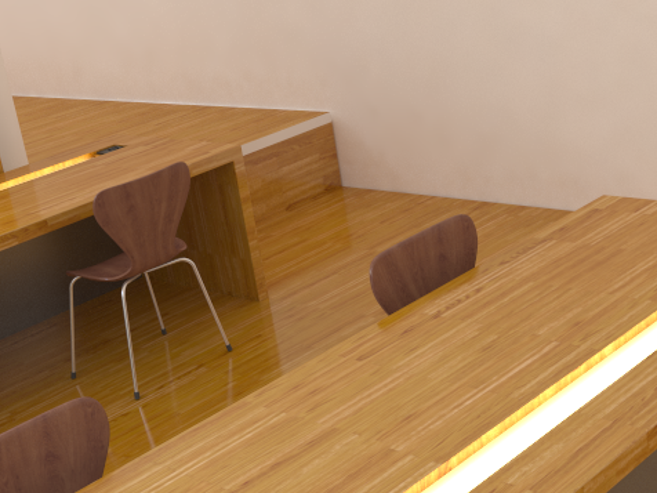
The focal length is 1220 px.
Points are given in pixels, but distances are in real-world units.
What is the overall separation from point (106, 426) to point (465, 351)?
72 centimetres

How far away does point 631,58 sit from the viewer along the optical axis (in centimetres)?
469

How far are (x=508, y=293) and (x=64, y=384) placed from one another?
200cm

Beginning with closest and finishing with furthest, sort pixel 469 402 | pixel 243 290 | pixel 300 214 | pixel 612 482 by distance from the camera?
pixel 612 482 → pixel 469 402 → pixel 243 290 → pixel 300 214

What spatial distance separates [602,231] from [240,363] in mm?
1538

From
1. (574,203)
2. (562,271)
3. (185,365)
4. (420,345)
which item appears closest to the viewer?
(420,345)

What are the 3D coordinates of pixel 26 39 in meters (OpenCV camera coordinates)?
(-1.84, -1.26, 7.53)

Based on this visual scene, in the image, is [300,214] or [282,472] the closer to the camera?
[282,472]

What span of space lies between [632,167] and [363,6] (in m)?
1.47

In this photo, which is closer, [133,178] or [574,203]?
[133,178]

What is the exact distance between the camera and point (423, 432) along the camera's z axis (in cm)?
214

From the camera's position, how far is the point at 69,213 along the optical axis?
3997mm

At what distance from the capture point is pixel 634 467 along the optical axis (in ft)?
6.59

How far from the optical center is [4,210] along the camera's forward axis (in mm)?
4108

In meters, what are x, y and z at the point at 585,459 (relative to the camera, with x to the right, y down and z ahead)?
(0.42, 0.34, 1.97)

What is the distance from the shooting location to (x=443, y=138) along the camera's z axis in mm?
5478

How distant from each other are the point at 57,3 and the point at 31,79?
0.66 metres

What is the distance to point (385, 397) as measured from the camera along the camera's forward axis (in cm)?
230

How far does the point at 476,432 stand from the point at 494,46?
128 inches

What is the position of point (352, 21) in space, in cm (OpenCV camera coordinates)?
(11, -103, 562)

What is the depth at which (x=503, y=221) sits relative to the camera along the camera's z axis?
5.12 meters

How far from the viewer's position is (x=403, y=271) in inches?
113

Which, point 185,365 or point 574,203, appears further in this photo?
point 574,203
